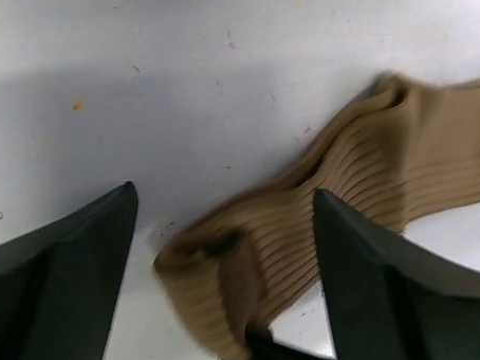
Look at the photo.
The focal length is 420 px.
(1) What is the lateral distance, with direction, from the gripper tips to the tan-brown ribbed fabric sock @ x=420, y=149?
Solution: right 100 millimeters
(2) how much further forward from the gripper tips to the tan-brown ribbed fabric sock
Solution: ~55 millimeters
